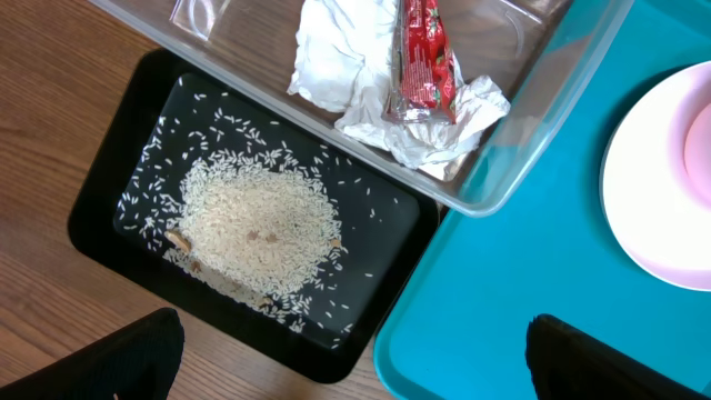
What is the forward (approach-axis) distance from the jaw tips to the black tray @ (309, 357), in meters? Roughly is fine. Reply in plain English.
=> Counting only the direction the gripper points, the black tray @ (309, 357) is ahead of the jaw tips by 0.16 meters.
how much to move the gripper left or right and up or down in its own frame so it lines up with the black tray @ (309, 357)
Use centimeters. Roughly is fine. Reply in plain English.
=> To center the black tray @ (309, 357) on the tool axis, the gripper moves 4 centimeters to the left and 20 centimeters down.
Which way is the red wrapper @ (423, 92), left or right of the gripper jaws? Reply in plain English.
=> With respect to the fingers, the red wrapper @ (423, 92) is located on the right.
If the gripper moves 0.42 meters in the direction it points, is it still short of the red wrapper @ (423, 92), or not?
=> no
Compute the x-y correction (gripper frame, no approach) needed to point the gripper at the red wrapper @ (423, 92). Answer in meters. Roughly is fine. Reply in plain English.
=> The alignment correction needed for the red wrapper @ (423, 92) in the tool frame is 0.05 meters to the right and 0.03 meters up.
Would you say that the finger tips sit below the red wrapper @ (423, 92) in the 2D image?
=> Yes.
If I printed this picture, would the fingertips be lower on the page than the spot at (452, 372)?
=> No.
